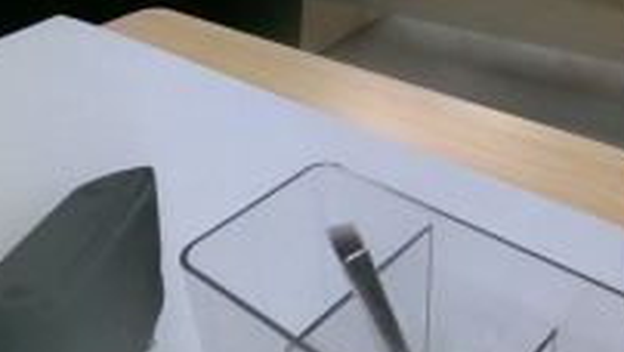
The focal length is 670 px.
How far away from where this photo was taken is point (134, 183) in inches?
3.59

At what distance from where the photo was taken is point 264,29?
1449 millimetres

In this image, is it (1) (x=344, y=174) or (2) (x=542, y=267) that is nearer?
(2) (x=542, y=267)

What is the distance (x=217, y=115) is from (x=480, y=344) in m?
0.288

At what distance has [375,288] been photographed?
0.423ft

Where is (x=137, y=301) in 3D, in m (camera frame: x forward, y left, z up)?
(0.087, 0.022, -0.016)

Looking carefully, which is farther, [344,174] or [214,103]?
[214,103]

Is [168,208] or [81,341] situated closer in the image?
[81,341]

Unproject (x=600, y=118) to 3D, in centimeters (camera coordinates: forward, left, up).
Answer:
(154.5, -67.8, 13.4)

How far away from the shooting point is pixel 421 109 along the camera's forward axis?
0.477m

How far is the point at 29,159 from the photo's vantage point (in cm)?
41.8

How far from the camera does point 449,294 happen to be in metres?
0.198

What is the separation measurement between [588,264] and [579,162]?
0.120m

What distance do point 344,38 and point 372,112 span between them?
5.368 feet

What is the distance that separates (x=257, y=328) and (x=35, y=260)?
98 millimetres

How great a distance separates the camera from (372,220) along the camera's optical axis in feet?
0.675

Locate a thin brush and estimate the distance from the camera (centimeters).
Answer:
(384, 322), 13.1 centimeters

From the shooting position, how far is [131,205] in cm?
8.6
